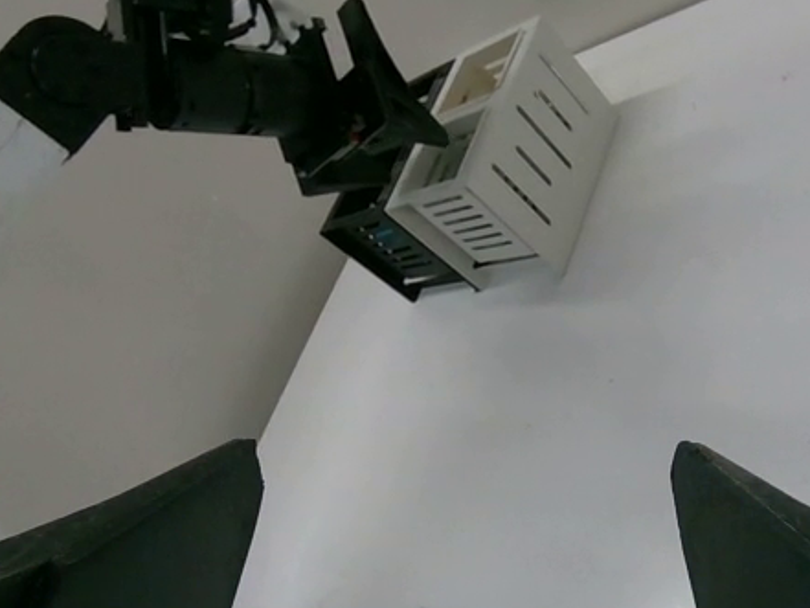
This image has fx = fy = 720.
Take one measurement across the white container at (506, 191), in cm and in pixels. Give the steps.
Real span ≈ 21.9 cm
Edges: (460, 270), (564, 47)
Span in pixels = sqrt((564 - 460)^2 + (270 - 47)^2) = 246 px
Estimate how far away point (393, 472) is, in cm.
65.4
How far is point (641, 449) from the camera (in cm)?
48.0
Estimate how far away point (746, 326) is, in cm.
47.1
